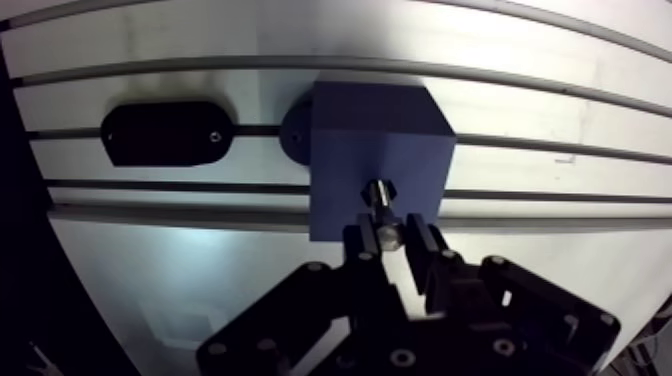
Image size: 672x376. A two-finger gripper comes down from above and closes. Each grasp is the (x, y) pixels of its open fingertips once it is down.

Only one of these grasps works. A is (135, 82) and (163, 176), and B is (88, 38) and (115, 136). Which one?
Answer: A

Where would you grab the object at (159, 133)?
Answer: [[156, 76], [169, 179]]

